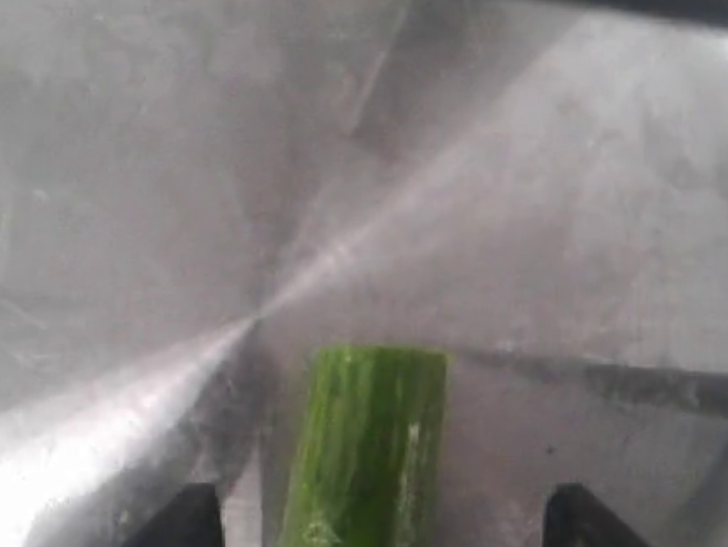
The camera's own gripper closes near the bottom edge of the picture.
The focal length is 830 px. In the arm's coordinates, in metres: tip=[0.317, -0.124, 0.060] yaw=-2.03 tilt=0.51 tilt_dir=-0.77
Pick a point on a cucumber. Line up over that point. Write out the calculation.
Cucumber: at (364, 471)
Going straight down, the gripper lands at: (364, 527)
Offset right in the picture ≈ 0.000 m
Offset up in the picture ≈ 0.009 m
Picture right, in the arm's axes = (cos(yaw), sin(yaw)) = (cos(-2.03), sin(-2.03)) = (-0.443, -0.896)
Picture up, in the arm's axes = (-sin(yaw), cos(yaw)) = (0.896, -0.443)
Move = offset right · picture right + offset up · picture up = 0.000 · (-0.443, -0.896) + 0.009 · (0.896, -0.443) = (0.008, -0.004) m
Goal = tip + move = (0.317, -0.124) + (0.008, -0.004) = (0.325, -0.128) m
Length of the move = √(0.008² + (-0.004)²) = 0.009 m
Lined up to begin with (within 0.02 m)? 0.009 < 0.02, so yes
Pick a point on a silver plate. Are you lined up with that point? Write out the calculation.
Silver plate: at (137, 178)
Going straight down, the gripper lands at: (364, 527)
Offset right in the picture ≈ -0.041 m
Offset up in the picture ≈ 0.062 m
Picture right, in the arm's axes = (cos(yaw), sin(yaw)) = (cos(-2.03), sin(-2.03)) = (-0.443, -0.896)
Picture up, in the arm's axes = (-sin(yaw), cos(yaw)) = (0.896, -0.443)
Move = offset right · picture right + offset up · picture up = -0.041 · (-0.443, -0.896) + 0.062 · (0.896, -0.443) = (0.074, 0.009) m
Goal = tip + move = (0.317, -0.124) + (0.074, 0.009) = (0.391, -0.115) m
Length of the move = √(0.074² + 0.009²) = 0.075 m
Lined up (within 0.02 m)? 0.075 ≥ 0.02, so no
